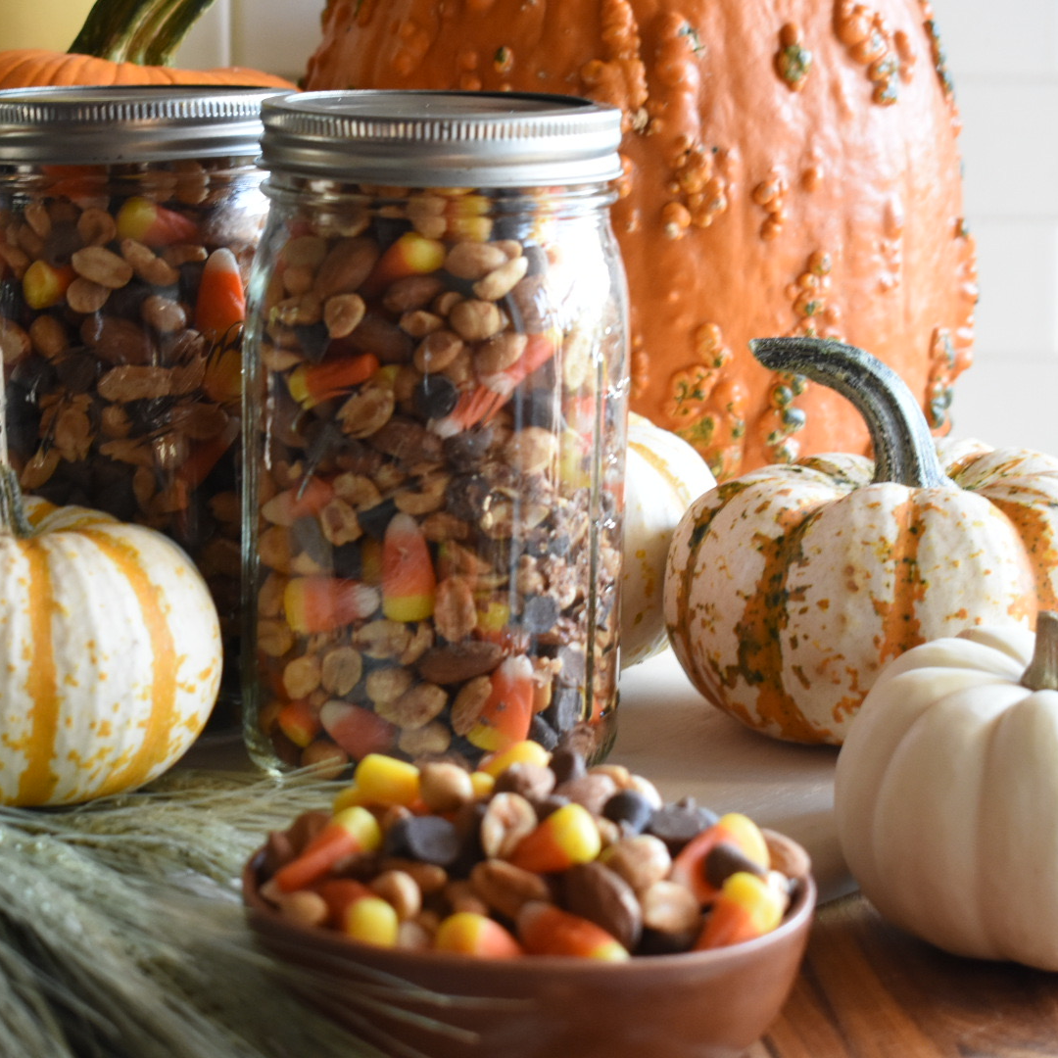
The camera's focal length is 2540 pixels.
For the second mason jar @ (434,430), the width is 9.4 cm.
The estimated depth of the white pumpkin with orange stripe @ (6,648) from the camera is 62.2 cm.
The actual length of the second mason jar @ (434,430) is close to 16.7 cm.
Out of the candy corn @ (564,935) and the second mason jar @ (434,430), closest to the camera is the candy corn.
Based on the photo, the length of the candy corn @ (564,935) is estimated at 2.5 cm.
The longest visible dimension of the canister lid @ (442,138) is 8.6 cm.
